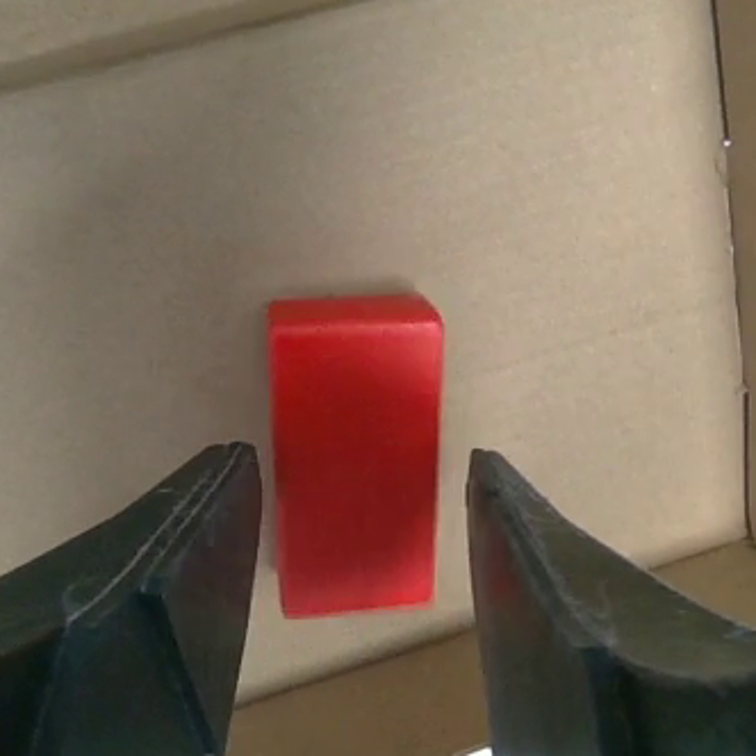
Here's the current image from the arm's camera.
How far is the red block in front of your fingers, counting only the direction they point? The red block: 0.7 centimeters.
